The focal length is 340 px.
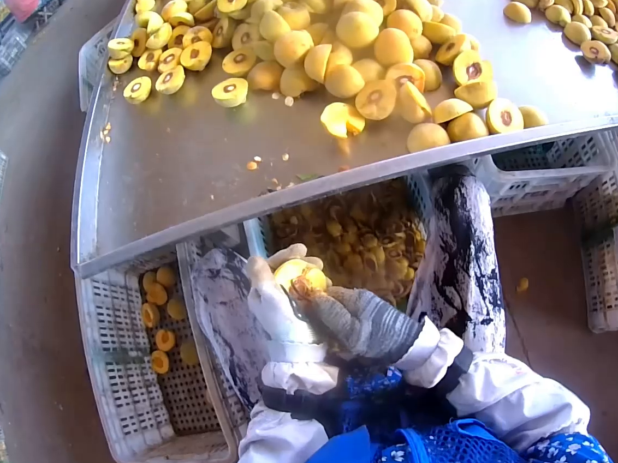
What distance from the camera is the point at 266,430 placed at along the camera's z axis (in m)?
0.301

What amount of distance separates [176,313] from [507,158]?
1006mm

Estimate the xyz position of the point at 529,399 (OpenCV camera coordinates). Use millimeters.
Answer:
(213, 170, 250)

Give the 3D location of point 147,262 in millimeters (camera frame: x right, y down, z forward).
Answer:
(-465, 84, 877)

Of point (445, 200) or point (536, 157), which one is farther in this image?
point (536, 157)

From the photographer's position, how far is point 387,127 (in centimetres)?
51.1

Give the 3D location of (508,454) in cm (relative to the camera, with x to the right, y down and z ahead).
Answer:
(16.1, 19.3, 20.0)

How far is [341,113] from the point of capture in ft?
1.547

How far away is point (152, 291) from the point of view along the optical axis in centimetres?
89.2

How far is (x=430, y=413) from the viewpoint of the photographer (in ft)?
1.037

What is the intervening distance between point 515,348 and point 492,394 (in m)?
0.549

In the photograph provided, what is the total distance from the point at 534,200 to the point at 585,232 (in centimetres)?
20.1

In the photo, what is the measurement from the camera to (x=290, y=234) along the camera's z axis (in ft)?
2.453

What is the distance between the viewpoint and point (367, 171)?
16.08 inches

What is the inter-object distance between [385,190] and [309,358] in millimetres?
473

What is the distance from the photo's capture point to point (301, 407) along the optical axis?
326 millimetres

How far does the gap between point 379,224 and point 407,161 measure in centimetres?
30.3

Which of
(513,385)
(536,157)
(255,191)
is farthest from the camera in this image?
(536,157)

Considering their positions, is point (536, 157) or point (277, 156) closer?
point (277, 156)

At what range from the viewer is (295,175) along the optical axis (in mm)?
481

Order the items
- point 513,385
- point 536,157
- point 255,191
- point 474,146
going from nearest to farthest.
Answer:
point 513,385 < point 474,146 < point 255,191 < point 536,157

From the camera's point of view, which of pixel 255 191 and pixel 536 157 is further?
pixel 536 157

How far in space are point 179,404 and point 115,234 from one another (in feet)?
1.801
